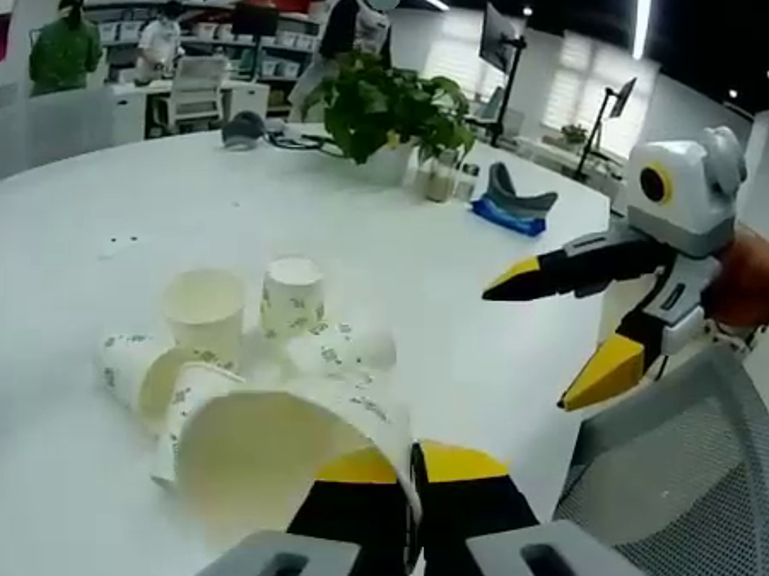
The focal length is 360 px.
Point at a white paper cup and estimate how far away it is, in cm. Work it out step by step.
Location: (291, 303)
Opposite edges: (262, 297), (322, 297)
Size in pixels = 322 - 262 = 60 px
Actual size ≈ 5.5 cm
Distance from the camera = focal length · actual size / size in pixels = 360 · 5.5 / 60 = 33.0 cm
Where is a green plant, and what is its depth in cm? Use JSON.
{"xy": [380, 106], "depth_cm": 68.4}
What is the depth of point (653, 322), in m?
0.16
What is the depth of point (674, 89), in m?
3.74
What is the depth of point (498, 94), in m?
2.03
